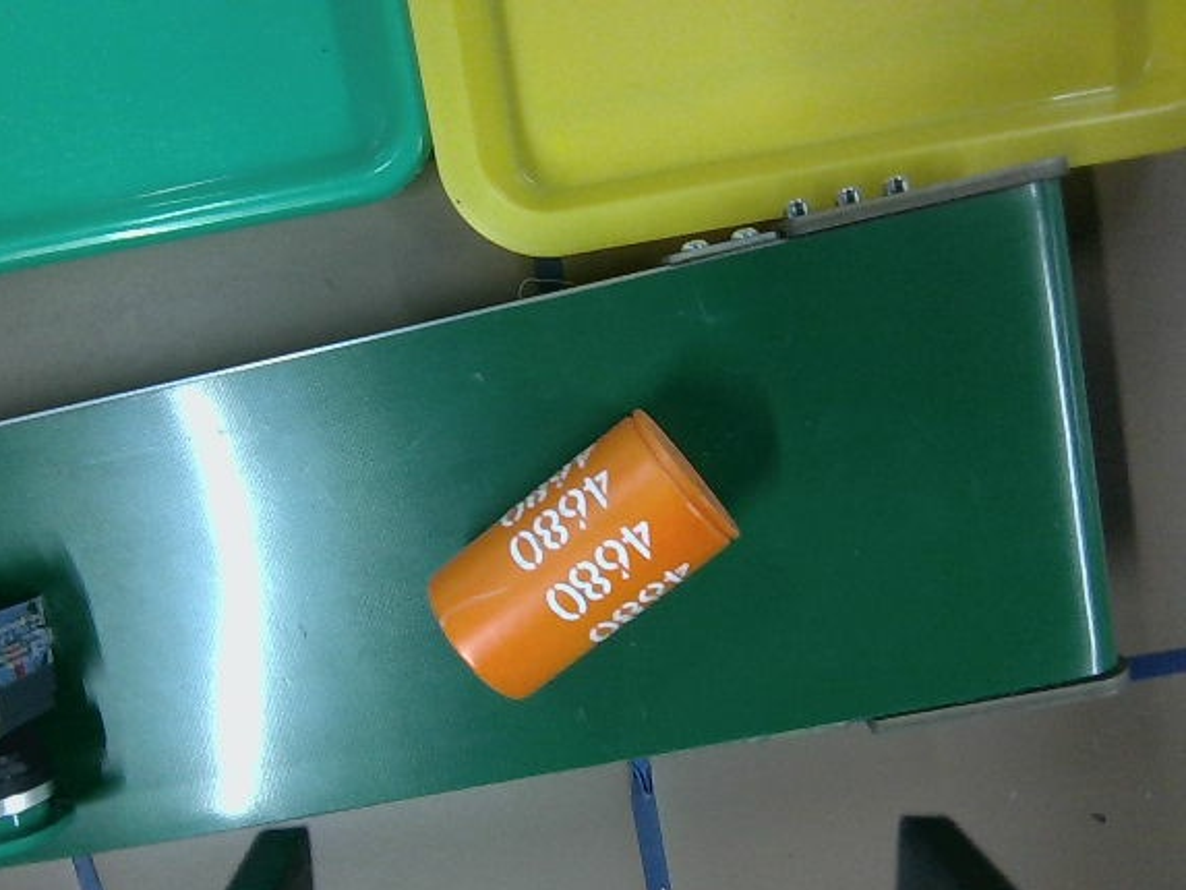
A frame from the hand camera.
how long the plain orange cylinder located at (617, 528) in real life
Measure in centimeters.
8.2 centimeters

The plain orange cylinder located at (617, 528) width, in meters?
0.044 meters

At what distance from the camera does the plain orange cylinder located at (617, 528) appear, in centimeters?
25.2 centimeters

